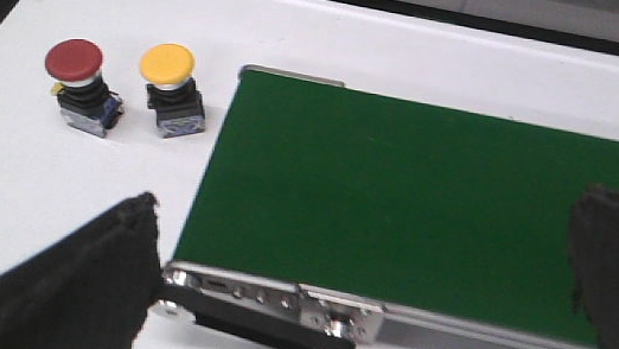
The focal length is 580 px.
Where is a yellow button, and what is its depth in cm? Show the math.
Pixel: (167, 64)
Edges: (140, 64), (193, 64)
Apparent size = 193 - 140 = 53 px
Physical size ≈ 3.7 cm
Distance from the camera = focal length · physical size / apparent size = 580 · 3.7 / 53 = 40.5 cm
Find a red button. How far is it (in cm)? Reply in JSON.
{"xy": [75, 59], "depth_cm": 41.7}
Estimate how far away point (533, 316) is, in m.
0.342
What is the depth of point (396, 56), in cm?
54.7
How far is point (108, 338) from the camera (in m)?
0.083
